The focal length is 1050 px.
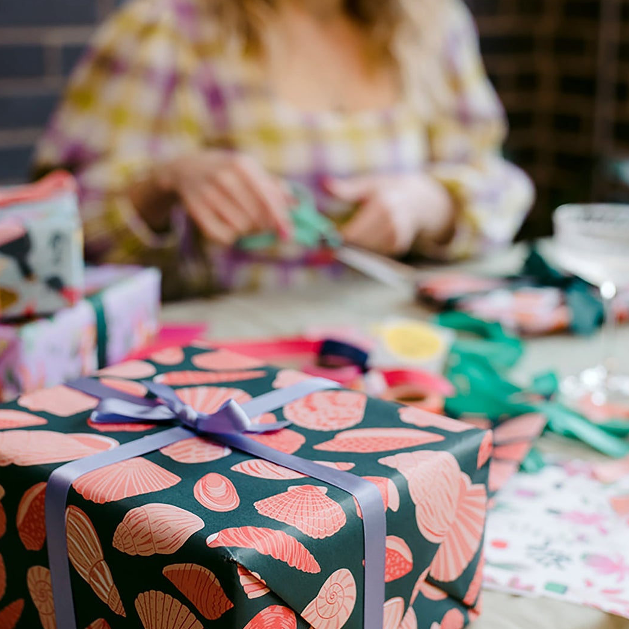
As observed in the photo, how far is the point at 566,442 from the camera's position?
0.94m

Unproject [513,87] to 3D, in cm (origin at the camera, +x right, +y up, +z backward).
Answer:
(56, 64, -297)

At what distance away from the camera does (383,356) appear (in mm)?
1093

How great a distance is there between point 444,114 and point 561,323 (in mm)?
752

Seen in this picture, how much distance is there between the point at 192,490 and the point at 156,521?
41 mm

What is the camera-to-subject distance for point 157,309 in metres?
1.12

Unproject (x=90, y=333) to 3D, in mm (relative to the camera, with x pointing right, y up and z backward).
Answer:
(-210, -18, -978)

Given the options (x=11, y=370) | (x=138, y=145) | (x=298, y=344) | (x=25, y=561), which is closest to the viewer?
(x=25, y=561)

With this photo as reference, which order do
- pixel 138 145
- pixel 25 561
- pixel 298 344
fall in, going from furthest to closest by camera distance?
1. pixel 138 145
2. pixel 298 344
3. pixel 25 561

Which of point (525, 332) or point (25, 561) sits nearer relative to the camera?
point (25, 561)

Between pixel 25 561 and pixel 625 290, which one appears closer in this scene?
pixel 25 561

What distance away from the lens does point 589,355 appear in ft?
3.81

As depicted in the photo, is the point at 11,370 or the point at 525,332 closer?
the point at 11,370

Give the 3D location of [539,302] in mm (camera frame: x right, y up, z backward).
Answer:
(265, 14, -1248)

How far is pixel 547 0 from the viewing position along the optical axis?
2.96m

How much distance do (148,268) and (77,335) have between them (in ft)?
0.64

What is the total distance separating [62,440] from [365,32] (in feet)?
4.30

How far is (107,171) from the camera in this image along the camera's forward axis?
5.10 feet

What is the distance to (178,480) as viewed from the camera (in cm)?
59

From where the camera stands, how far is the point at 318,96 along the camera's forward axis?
5.65 ft

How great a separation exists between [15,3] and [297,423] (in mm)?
1763

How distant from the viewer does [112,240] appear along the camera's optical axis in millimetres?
1532

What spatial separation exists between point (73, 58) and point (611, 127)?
1.46 metres
